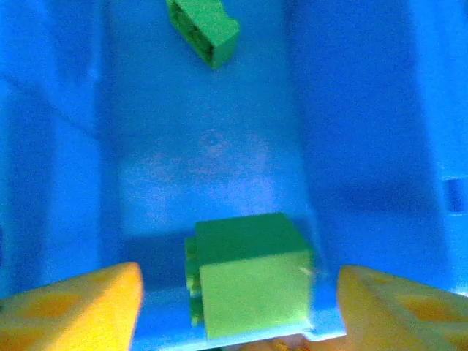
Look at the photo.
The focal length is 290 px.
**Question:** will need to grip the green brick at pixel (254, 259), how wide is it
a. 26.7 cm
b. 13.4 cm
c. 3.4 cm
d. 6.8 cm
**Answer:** c.

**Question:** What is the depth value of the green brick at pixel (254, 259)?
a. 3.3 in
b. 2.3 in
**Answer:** a.

